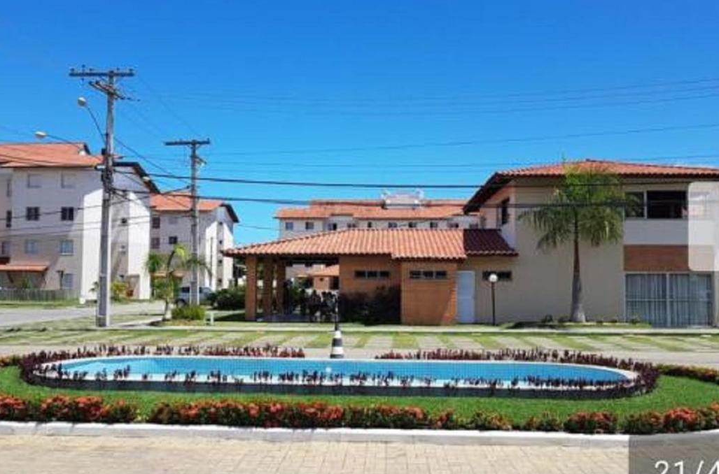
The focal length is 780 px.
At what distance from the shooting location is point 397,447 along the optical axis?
9.54 m

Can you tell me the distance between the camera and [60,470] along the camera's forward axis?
8.19m

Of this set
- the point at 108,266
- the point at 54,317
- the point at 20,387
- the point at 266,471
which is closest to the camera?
the point at 266,471

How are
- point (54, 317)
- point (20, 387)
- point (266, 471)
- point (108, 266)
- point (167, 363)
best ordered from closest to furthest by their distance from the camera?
point (266, 471)
point (20, 387)
point (167, 363)
point (108, 266)
point (54, 317)

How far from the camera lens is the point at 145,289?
76742 millimetres

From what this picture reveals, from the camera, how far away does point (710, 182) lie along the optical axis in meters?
35.8

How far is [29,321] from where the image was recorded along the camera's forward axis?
37.2 m

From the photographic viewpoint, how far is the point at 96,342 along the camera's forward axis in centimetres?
2572

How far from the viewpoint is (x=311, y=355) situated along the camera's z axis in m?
20.1

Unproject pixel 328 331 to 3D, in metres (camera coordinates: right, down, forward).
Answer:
(-1.24, 3.76, 31.21)

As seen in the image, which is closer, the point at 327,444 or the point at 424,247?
the point at 327,444

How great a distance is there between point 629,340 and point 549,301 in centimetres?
801

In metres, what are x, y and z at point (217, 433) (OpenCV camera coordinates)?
(-1.80, 2.49, 9.88)

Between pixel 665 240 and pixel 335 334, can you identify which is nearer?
pixel 335 334

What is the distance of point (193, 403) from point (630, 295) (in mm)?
29665

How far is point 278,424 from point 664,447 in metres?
4.74

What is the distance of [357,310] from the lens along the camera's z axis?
121 feet

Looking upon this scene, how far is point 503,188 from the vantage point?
39381mm

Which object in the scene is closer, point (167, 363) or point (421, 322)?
point (167, 363)

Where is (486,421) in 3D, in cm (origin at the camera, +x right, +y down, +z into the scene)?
(160, 234, 996)

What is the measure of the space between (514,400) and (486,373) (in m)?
3.81

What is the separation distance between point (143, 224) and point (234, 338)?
2141 inches

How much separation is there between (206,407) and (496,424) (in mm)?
3733
